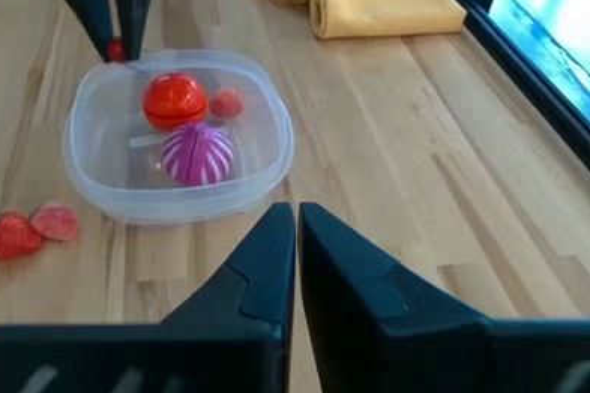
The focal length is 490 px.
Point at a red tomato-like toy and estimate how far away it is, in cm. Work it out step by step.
Position in the image: (176, 99)
Edge pixels: (144, 109), (203, 90)
Size in pixels = sqrt((203 - 144)^2 + (109 - 90)^2) = 62 px
Physical size: about 5.1 cm
Depth = focal length * physical size / size in pixels = 490 * 5.1 / 62 = 40.3 cm
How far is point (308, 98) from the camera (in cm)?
49.3
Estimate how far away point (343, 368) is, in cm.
7.1
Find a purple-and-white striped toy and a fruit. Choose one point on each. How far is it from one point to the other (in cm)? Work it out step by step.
Purple-and-white striped toy: at (195, 153), depth: about 37.3 cm
Fruit: at (53, 219), depth: about 35.2 cm
Difference across the image: about 11.2 cm
Depth difference = 37.3 - 35.2 = 2.1 cm
Total distance = sqrt(difference across the image^2 + depth difference^2) = sqrt(11.2^2 + 2.1^2) = 11.4 cm
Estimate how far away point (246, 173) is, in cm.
40.0
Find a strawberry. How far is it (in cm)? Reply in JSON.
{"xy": [2, 236], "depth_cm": 33.0}
